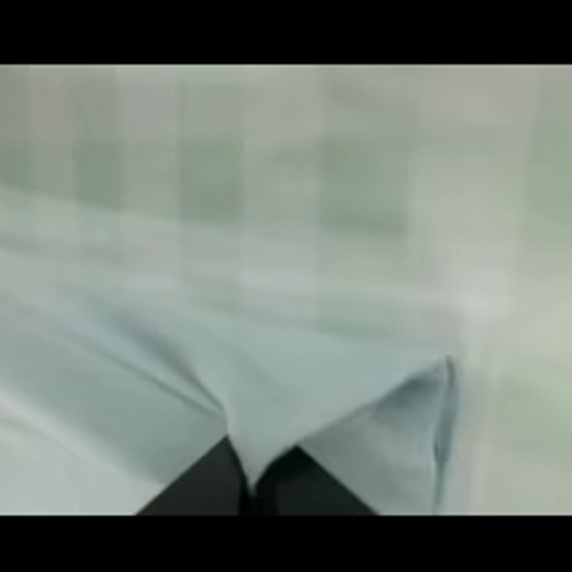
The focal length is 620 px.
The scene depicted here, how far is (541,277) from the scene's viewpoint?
215mm

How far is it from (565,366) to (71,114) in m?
0.270

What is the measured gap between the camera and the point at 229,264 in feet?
0.946

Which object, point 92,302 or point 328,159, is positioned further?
point 92,302

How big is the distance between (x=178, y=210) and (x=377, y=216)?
106 millimetres

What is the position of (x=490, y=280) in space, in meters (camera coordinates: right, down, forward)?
(0.072, -0.002, 0.225)

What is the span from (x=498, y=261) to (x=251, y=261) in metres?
0.108

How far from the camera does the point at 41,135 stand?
35.0 cm

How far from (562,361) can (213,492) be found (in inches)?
5.40

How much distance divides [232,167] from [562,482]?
18.2cm

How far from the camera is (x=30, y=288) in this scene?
1.254ft

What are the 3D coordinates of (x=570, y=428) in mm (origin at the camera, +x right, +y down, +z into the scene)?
(98, 50, 218)

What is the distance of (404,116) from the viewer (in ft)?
0.760

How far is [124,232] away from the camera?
12.79 inches

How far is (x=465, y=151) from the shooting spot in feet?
0.728

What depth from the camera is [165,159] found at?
0.301 metres

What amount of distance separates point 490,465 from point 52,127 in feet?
0.926

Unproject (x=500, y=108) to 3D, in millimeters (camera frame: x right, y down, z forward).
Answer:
(71, -58, 213)

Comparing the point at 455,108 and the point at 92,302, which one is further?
the point at 92,302

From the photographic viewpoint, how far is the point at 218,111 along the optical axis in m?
0.278

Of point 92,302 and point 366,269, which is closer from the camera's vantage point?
point 366,269
